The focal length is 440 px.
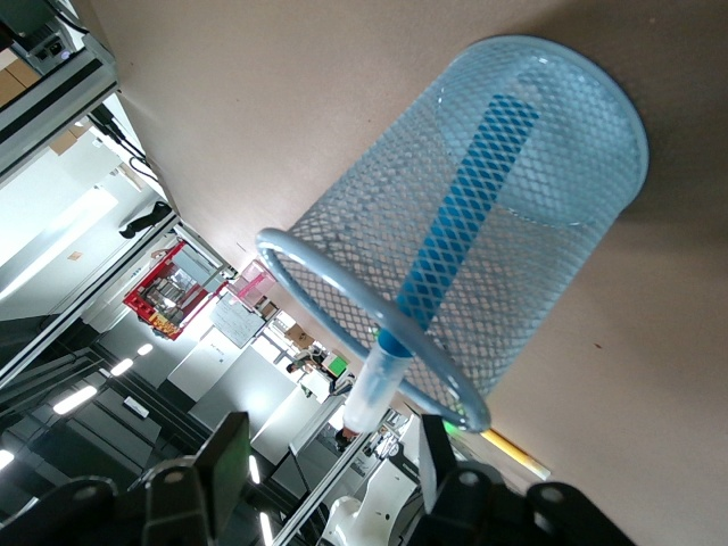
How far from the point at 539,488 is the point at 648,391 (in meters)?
0.18

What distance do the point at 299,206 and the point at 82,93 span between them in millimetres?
300

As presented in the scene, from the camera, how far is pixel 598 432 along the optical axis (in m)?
0.36

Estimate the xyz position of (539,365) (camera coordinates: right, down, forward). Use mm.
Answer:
(131, 69, 332)

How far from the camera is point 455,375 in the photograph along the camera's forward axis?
3.84 inches

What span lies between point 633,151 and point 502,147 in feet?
0.15

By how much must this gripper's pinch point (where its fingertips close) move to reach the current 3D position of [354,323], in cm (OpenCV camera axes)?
(0.6, -4.0, 1.4)

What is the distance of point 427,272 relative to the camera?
0.341ft

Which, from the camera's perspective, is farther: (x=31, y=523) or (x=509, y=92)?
(x=509, y=92)

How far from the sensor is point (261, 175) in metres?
0.45

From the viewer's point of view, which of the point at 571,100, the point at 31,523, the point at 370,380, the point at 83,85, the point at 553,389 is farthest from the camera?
the point at 83,85

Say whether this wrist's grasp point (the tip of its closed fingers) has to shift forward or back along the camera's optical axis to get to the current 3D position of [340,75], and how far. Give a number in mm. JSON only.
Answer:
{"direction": "forward", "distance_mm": 48}

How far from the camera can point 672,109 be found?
0.12 metres

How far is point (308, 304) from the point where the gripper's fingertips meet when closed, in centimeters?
5.0

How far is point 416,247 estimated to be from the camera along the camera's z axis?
0.349 feet

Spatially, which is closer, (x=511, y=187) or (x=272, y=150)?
(x=511, y=187)

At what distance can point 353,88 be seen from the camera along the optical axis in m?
0.21

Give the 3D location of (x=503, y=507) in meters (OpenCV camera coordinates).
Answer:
(0.034, 0.058, 0.108)

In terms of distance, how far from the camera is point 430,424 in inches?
5.64

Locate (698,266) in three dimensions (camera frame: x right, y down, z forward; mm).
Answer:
(117, -3, 153)

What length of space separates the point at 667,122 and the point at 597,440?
13.16 inches

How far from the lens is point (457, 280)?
0.10 metres

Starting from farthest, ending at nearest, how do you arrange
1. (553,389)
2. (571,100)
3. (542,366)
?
(553,389) → (542,366) → (571,100)

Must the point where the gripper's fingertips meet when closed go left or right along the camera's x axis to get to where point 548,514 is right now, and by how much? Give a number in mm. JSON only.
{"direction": "right", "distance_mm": 52}

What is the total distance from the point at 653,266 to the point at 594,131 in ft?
0.23

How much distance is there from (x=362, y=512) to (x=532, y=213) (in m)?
1.16

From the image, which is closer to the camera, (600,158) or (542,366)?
(600,158)
